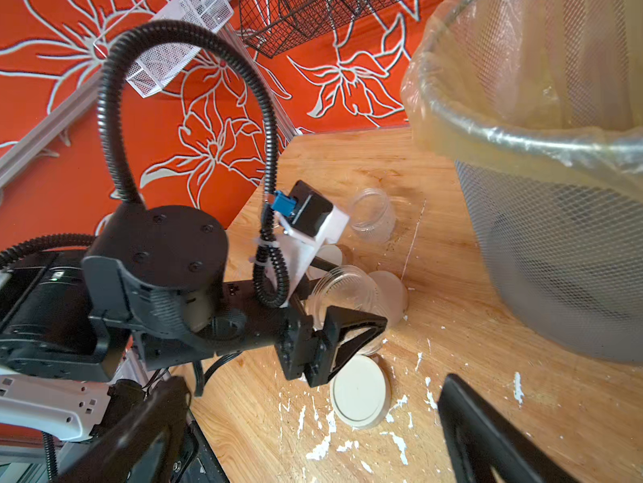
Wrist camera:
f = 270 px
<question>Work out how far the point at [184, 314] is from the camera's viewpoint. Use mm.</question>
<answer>161 millimetres</answer>
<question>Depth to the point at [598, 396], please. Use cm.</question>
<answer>26.9 centimetres</answer>
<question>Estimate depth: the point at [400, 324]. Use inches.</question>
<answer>15.7 inches</answer>
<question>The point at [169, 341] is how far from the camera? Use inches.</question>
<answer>7.9 inches</answer>
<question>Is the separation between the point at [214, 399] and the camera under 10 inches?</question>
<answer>no</answer>
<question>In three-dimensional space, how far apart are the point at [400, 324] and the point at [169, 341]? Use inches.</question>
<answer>12.0 inches</answer>
